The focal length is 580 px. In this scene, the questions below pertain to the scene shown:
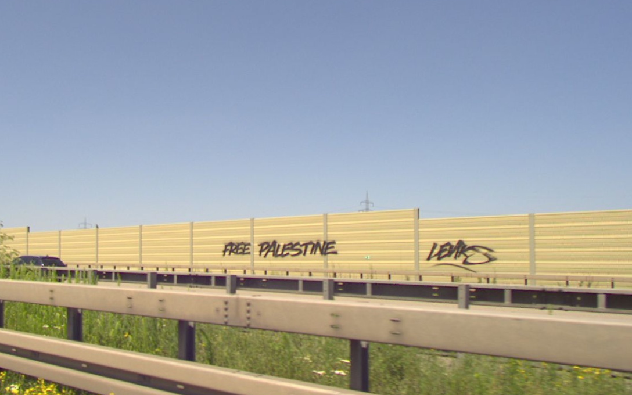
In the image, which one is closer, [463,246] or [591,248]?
[591,248]

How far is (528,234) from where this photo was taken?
86.9 feet

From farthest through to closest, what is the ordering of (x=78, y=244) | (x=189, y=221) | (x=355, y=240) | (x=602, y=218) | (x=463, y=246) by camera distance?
1. (x=78, y=244)
2. (x=189, y=221)
3. (x=355, y=240)
4. (x=463, y=246)
5. (x=602, y=218)

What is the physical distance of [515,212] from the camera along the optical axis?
1056 inches

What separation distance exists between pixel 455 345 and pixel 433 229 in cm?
2640

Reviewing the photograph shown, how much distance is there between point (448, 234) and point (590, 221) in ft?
18.4

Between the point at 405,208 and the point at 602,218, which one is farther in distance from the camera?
the point at 405,208

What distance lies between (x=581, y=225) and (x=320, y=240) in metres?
12.0

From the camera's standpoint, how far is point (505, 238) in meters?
27.0

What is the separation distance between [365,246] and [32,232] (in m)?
31.5

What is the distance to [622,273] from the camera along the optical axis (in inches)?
974

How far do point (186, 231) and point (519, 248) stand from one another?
19.9m

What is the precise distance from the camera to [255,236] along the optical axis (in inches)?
1339

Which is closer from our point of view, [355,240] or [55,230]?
[355,240]

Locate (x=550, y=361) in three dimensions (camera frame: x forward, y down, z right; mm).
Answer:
(2578, 666, 956)

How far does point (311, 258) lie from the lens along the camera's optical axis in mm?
31948

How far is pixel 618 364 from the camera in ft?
7.91

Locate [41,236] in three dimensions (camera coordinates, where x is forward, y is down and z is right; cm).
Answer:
(4593, 311, -2311)

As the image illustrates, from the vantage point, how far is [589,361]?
8.00 feet

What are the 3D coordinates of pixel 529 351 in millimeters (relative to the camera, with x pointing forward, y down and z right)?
(2547, 623, 863)

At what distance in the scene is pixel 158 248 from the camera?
3833cm

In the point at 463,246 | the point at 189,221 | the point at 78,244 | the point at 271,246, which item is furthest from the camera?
the point at 78,244

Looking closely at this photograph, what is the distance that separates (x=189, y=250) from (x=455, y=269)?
16.9 metres
